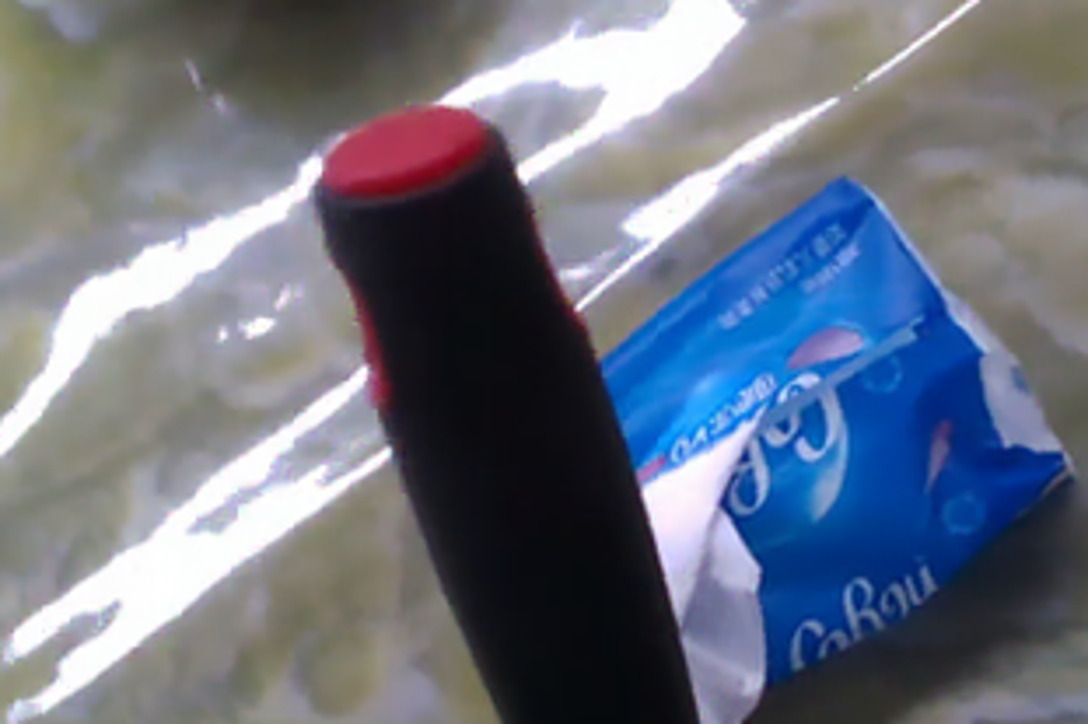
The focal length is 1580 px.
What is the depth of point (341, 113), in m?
0.521
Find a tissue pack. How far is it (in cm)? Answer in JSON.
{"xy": [844, 449], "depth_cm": 39.3}
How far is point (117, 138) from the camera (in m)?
0.544
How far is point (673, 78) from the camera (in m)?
0.488
